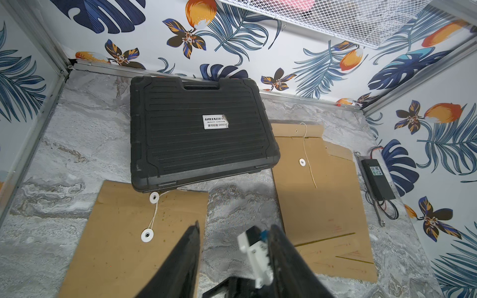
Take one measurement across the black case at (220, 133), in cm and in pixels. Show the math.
True size ≈ 35.3 cm
Edges: (131, 134), (272, 133)
Size in the image = sqrt((272 - 131)^2 + (134 - 133)^2) = 141 px
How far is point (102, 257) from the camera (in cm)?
32.7
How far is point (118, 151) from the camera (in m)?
0.417
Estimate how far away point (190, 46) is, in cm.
49.2
